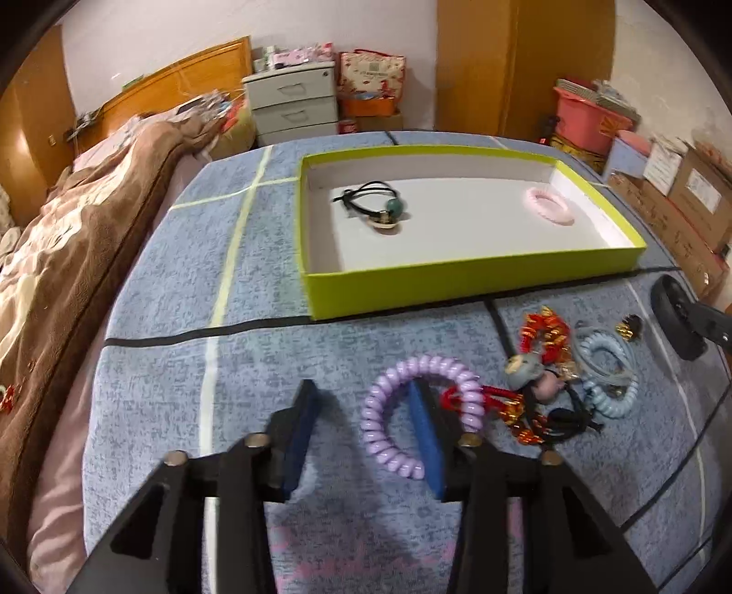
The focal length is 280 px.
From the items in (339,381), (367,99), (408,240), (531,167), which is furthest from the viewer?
(367,99)

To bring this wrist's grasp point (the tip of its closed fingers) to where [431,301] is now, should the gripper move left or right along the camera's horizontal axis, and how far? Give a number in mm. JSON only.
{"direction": "right", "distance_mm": 38}

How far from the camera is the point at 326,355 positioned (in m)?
0.134

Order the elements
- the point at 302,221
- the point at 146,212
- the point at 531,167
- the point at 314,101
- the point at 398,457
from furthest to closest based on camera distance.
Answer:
the point at 314,101, the point at 146,212, the point at 531,167, the point at 302,221, the point at 398,457

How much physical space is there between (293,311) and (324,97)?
1235mm

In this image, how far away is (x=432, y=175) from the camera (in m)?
0.233

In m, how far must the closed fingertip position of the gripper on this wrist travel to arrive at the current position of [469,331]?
0.063

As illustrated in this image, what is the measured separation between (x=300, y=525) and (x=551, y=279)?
0.191 meters

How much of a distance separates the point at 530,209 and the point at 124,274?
57.2 centimetres

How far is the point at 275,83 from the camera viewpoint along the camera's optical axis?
0.838 m

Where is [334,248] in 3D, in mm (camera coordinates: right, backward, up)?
(-18, -178, 43)

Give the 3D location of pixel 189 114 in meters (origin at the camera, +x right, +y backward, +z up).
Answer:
(-0.795, -0.868, 0.926)

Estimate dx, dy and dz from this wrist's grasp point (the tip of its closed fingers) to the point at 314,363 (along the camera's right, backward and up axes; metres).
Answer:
(-0.022, -0.001, 0.011)

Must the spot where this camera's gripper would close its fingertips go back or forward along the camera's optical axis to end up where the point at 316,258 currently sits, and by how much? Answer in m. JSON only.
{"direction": "forward", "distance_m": 0.040}

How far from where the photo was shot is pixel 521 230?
0.618 feet

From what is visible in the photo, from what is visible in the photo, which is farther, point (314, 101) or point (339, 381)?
point (314, 101)

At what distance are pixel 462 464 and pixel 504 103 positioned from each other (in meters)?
1.158

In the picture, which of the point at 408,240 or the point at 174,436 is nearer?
the point at 174,436

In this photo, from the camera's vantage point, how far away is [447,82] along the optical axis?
1075mm

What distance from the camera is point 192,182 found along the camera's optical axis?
0.883 ft

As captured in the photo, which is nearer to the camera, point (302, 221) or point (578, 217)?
point (302, 221)

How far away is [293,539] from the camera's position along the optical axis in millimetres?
85

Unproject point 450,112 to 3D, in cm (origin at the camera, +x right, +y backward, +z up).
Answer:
(47.6, -116.2, 108.2)

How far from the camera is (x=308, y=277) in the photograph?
12.1cm

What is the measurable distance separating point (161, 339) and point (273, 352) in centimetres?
7.8

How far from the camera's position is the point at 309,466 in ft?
0.343

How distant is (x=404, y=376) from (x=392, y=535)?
0.229ft
